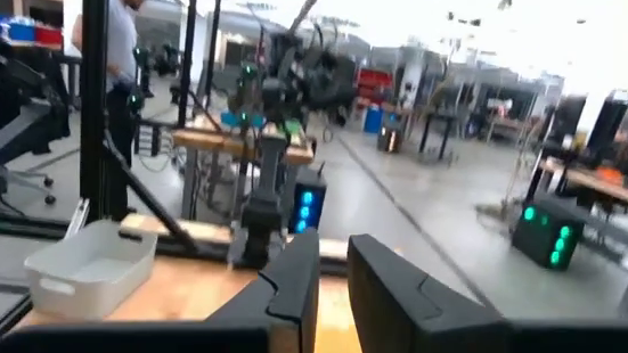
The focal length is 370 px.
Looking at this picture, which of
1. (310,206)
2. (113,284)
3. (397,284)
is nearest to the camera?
(397,284)

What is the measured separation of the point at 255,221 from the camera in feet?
2.65

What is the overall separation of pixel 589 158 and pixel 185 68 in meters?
3.37

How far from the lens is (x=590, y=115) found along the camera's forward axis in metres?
3.50

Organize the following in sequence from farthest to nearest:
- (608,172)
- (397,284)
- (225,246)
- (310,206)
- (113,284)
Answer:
1. (608,172)
2. (310,206)
3. (225,246)
4. (113,284)
5. (397,284)

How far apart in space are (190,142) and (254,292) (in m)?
1.94

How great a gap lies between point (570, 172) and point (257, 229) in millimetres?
3287

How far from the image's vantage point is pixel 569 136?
3.61 meters

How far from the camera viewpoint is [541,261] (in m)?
3.09

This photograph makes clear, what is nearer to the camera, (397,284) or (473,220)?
(397,284)

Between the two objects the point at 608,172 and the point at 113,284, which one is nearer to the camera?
the point at 113,284

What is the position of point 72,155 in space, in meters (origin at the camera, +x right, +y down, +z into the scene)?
(-2.301, -0.200, 3.434)

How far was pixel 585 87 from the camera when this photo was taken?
3.60 metres

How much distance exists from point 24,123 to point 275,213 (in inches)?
26.60

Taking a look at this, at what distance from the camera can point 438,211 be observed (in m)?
3.92

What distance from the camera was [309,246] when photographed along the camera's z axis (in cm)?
9.0

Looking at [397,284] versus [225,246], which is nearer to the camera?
[397,284]

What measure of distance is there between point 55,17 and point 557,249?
19.070 ft

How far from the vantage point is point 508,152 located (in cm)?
527.7

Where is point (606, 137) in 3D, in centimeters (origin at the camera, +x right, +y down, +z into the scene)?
(256.0, -34.2, 331.9)

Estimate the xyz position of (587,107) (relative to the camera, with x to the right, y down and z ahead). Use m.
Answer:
(2.558, -0.644, 3.548)

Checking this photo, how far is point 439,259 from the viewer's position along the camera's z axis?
2.87 metres

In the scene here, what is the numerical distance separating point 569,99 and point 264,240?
390.4 centimetres
